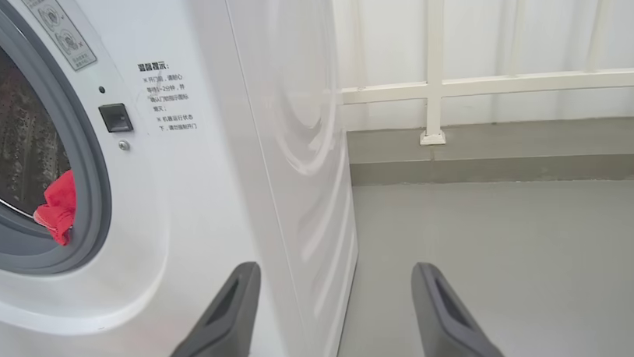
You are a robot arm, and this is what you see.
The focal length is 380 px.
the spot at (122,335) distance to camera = 41.1 cm
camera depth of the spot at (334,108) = 64.0 cm
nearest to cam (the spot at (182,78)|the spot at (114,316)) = the spot at (182,78)
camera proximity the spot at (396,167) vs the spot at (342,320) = the spot at (342,320)
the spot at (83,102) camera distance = 30.8 cm
